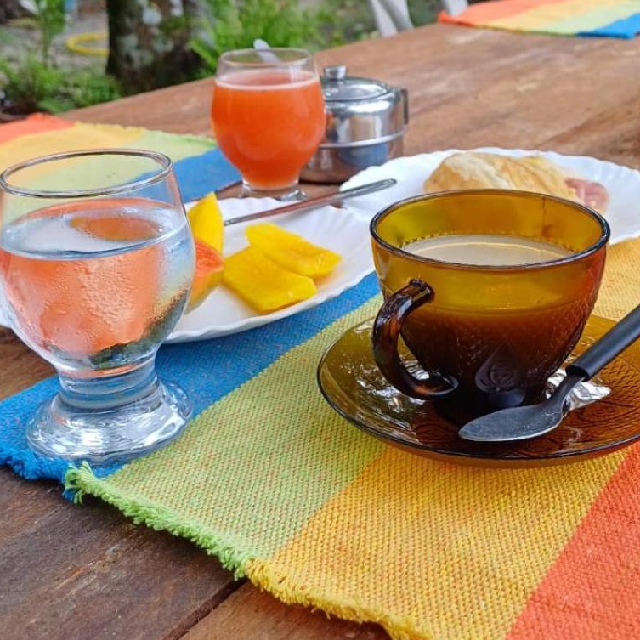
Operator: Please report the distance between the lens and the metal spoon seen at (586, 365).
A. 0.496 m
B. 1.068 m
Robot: A. 0.496 m
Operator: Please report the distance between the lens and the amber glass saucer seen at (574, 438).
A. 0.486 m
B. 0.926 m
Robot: A. 0.486 m
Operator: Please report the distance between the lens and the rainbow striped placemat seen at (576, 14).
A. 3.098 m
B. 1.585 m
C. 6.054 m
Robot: B. 1.585 m
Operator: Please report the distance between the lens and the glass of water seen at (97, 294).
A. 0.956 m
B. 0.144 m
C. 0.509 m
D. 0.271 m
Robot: C. 0.509 m
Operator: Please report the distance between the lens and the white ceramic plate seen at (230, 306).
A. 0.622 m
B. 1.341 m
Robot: A. 0.622 m
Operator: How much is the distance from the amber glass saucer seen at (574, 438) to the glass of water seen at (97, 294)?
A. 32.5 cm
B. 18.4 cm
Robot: B. 18.4 cm
